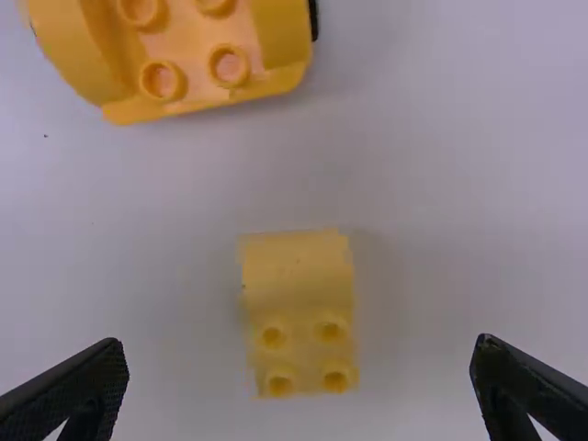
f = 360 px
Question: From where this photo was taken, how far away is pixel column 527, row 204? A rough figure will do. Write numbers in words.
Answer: one hundred thirteen millimetres

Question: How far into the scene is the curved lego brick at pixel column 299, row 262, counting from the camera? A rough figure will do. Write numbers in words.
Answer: ninety-nine millimetres

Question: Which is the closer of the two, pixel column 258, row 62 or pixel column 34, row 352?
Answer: pixel column 258, row 62

